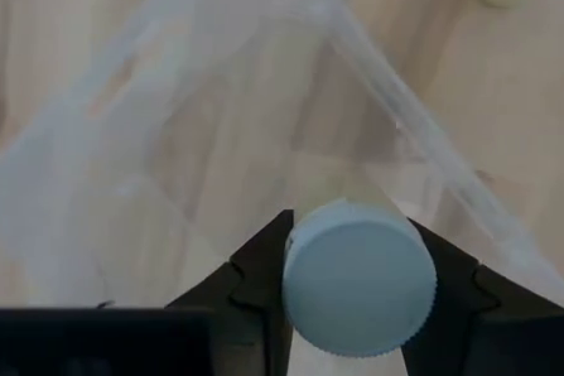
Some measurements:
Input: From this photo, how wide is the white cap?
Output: 26 millimeters
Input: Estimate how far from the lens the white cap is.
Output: 70 millimeters
